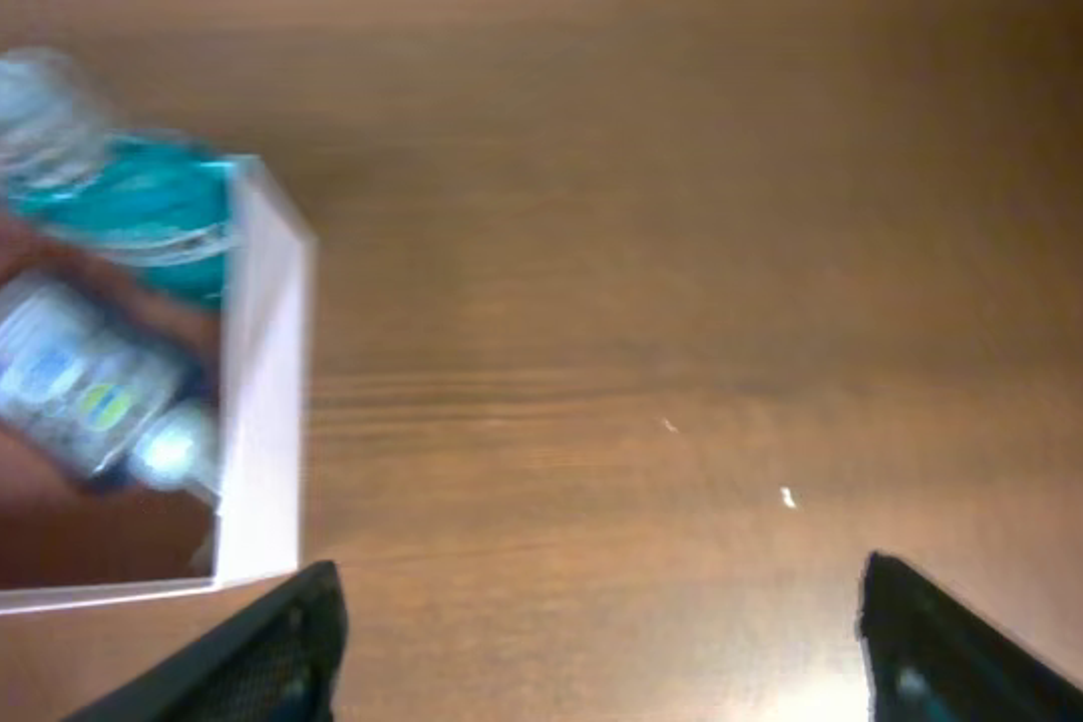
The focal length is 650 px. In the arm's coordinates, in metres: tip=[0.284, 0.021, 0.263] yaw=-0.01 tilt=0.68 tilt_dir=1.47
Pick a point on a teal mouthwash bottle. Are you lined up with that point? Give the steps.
Teal mouthwash bottle: pixel (125, 191)
Where the gripper would land if lowered vertically: (546, 543)
Gap right in the picture ≈ -0.171 m
Gap up in the picture ≈ 0.135 m
Picture right, in the arm's axes = (cos(yaw), sin(yaw)) = (cos(-0.01), sin(-0.01)) = (1.000, -0.010)
Picture up, in the arm's axes = (-sin(yaw), cos(yaw)) = (0.010, 1.000)
Move = gap right · picture right + gap up · picture up = -0.171 · (1.000, -0.010) + 0.135 · (0.010, 1.000) = (-0.170, 0.137) m
New position = tip + move = (0.284, 0.021) + (-0.170, 0.137) = (0.114, 0.158) m
Length of the move = √((-0.170)² + 0.137²) = 0.218 m
Lined up (within 0.02 m)? 0.218 ≥ 0.02, so no
